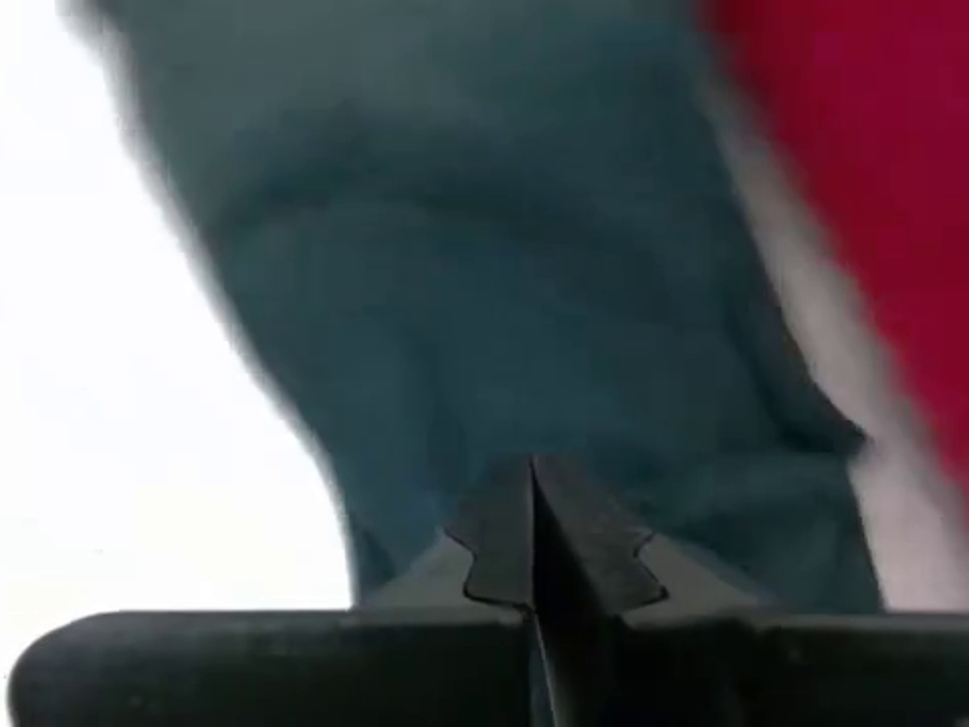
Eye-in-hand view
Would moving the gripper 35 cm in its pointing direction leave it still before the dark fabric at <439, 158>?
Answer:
nope
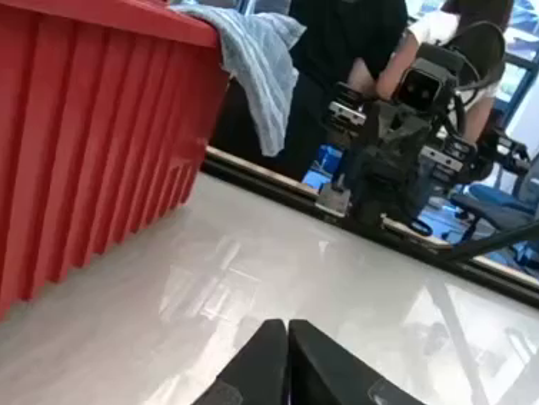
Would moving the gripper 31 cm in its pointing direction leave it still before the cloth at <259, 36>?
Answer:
yep
